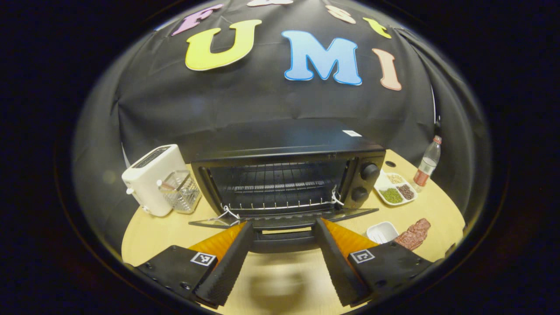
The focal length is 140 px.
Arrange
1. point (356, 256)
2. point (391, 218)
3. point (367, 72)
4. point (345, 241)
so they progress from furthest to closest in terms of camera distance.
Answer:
point (367, 72) > point (391, 218) > point (345, 241) > point (356, 256)

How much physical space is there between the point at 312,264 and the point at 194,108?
25.31 inches

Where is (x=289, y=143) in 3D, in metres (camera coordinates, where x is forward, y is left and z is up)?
(0.237, -0.017, 0.034)

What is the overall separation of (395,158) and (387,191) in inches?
13.00

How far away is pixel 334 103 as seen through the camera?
47.3 centimetres

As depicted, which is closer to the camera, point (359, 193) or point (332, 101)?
point (359, 193)

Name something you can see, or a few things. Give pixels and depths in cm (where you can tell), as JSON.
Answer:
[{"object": "small white dish", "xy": [381, 230], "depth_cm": 21.1}, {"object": "bottle", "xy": [426, 164]}, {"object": "black electric oven", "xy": [284, 144], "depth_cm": 23.3}, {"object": "dark door handle", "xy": [284, 241], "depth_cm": 12.8}]

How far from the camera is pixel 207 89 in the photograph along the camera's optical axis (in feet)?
1.309

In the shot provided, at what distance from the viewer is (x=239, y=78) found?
39.2cm

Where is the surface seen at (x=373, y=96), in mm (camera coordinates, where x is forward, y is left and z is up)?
(449, -408, 318)

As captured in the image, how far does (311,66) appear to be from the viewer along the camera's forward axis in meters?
0.391

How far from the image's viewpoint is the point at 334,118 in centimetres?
51.1

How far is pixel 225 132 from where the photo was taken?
33.4cm

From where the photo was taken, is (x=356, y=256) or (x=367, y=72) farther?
(x=367, y=72)

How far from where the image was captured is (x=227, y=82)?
0.396 meters

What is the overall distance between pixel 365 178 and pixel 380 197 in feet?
0.587

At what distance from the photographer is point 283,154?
0.647 feet

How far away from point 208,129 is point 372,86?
71.7 centimetres
